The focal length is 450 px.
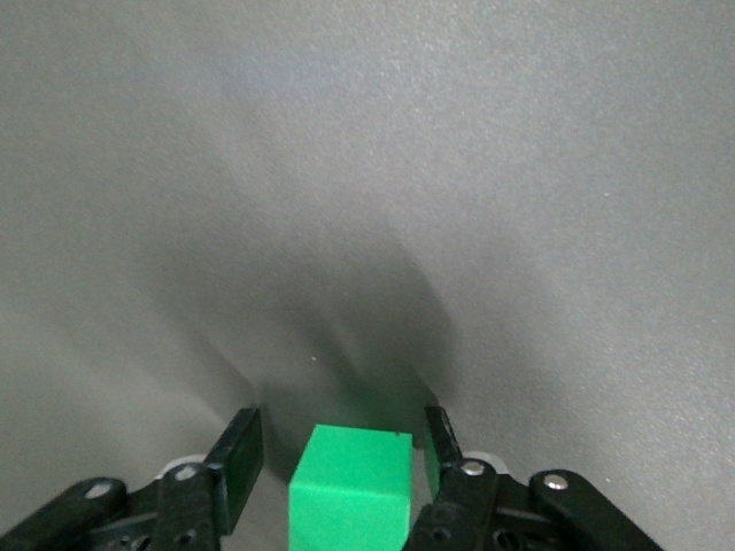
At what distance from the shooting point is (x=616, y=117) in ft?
0.399

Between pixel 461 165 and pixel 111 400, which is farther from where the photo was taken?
pixel 111 400

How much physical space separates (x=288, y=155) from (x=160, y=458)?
0.376 ft

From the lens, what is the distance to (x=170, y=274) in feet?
0.467

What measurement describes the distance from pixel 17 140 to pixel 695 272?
0.686 feet

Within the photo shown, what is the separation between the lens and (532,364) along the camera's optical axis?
13.7 centimetres

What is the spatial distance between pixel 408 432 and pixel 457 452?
1.01 inches

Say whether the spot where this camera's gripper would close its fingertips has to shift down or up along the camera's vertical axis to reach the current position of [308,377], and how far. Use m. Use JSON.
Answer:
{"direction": "up", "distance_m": 0.031}

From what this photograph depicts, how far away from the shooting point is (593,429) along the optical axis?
13.9 cm

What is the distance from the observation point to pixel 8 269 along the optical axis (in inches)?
5.80

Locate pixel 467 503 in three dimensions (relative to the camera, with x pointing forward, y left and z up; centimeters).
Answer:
(9.6, -2.1, -4.9)

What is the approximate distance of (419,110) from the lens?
12.6cm

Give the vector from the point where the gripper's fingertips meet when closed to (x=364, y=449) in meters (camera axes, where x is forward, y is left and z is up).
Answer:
(-0.026, -0.008, 0.010)

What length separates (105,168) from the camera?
0.452 feet

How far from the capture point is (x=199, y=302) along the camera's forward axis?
143mm

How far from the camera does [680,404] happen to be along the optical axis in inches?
5.32

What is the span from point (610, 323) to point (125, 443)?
16.6cm

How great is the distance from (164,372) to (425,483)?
97mm

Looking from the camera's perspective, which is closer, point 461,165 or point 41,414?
point 461,165

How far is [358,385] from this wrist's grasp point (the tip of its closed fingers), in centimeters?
3.4

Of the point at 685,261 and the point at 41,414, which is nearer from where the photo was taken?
the point at 685,261

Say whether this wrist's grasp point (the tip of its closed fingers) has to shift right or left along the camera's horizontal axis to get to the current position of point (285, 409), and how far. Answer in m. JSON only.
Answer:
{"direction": "left", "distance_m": 0.018}

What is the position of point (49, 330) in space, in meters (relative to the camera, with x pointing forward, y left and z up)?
(0.150, 0.109, -0.017)

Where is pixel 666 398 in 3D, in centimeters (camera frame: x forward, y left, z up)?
(13.5, -9.1, -3.6)

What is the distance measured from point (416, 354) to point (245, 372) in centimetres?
5.7
